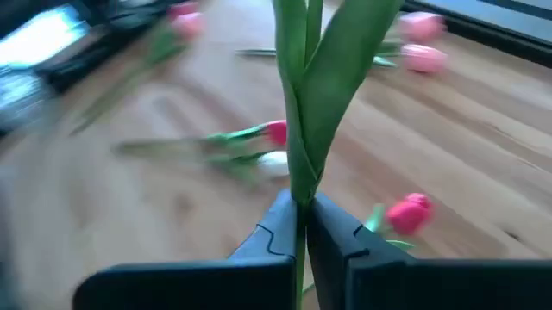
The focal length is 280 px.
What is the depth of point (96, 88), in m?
0.59
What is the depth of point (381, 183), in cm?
34.7
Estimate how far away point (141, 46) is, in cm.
63.2
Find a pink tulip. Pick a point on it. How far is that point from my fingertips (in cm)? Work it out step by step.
Where the fingertips would meet: pixel (308, 202), depth ≈ 10.9 cm
Pink tulip: pixel (409, 214), depth ≈ 29.0 cm
Ahead = object depth - fingertip depth = 29.0 - 10.9 = 18.1 cm
Right of the fingertips ≈ 12.2 cm
Down from the fingertips ≈ 4.3 cm
Total distance = √(ahead² + right² + down²) = √(18.1² + 12.2² + 4.3²) = 22.2 cm
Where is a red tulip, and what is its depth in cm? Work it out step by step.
Location: (277, 127)
Opposite edges: (276, 120), (276, 144)
Size in the image = 144 - 120 = 24 px
Real size ≈ 3.3 cm
Distance from the camera = focal length · real size / size in the image = 280 · 3.3 / 24 = 38.5 cm
